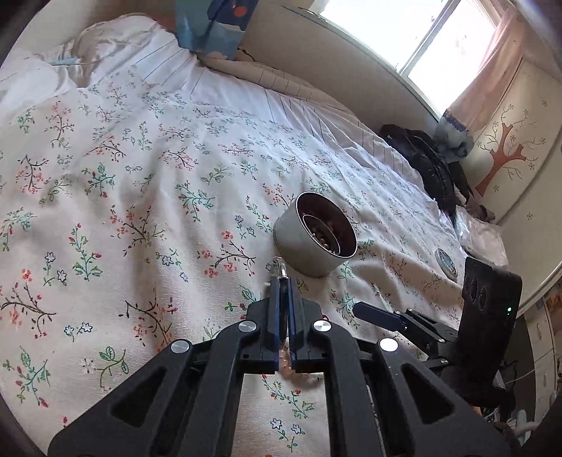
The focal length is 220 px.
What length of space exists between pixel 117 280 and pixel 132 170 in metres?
0.148

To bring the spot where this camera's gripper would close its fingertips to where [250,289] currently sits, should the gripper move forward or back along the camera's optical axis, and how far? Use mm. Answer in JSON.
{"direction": "forward", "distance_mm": 56}

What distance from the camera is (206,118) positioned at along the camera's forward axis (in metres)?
0.376

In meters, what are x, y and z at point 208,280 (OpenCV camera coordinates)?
(-0.061, 0.044, 0.177)

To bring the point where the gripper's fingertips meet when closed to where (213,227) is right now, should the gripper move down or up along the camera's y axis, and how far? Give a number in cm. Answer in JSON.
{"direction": "up", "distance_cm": 3.6}

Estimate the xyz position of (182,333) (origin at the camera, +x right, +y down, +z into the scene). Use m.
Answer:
(-0.063, 0.068, 0.119)

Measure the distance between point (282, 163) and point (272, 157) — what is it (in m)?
0.022

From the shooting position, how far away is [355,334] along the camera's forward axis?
22.0cm

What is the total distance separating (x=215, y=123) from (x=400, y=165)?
0.785 m

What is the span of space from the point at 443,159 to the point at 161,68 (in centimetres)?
134.7

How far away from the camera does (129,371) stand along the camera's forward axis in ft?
0.310

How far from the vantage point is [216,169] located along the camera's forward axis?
0.270m

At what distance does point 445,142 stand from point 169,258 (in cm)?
163.7

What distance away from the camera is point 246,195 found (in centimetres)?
26.8

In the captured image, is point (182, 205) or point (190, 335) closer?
point (190, 335)

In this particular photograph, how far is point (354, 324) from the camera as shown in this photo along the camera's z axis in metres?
0.229

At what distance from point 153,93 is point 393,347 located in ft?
1.853

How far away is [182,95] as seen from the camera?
398 mm

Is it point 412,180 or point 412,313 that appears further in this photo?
point 412,180

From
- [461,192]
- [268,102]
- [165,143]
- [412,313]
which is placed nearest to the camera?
[412,313]

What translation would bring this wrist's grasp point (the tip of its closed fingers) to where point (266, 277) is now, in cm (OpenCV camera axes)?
(-1.2, 1.4, 8.3)

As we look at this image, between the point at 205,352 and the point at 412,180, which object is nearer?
the point at 205,352

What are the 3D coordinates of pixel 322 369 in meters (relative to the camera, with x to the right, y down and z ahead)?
(0.016, 0.053, 0.069)

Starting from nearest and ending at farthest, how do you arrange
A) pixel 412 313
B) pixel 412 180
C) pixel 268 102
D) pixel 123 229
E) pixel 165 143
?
pixel 123 229, pixel 412 313, pixel 165 143, pixel 268 102, pixel 412 180

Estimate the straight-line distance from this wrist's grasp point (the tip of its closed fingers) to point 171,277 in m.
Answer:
0.082

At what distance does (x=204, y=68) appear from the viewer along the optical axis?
59.7 cm

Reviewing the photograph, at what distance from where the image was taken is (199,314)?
0.475ft
